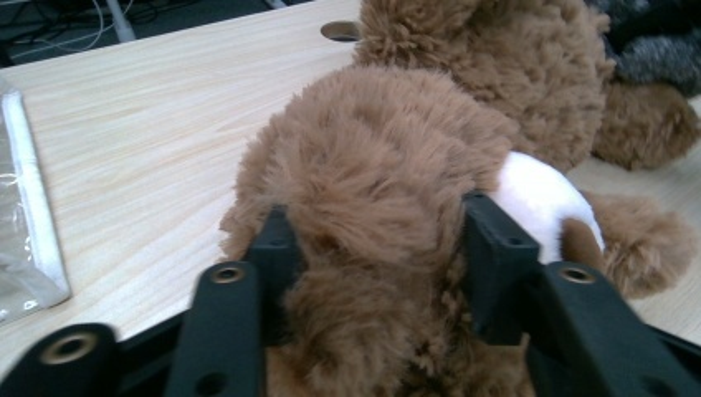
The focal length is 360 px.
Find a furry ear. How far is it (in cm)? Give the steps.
Location: (650, 240)
Edges: (635, 197), (658, 292)
Span in the image = √((658 - 635)² + (292 - 197)²) = 98 px
Actual span ≈ 4.3 cm
Depth = focal length × actual span / span in the image = 360 × 4.3 / 98 = 15.8 cm
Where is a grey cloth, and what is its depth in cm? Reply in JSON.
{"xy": [658, 58], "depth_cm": 20.7}
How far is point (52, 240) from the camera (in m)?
0.183
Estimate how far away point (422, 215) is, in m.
0.088
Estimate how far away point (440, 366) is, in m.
0.085
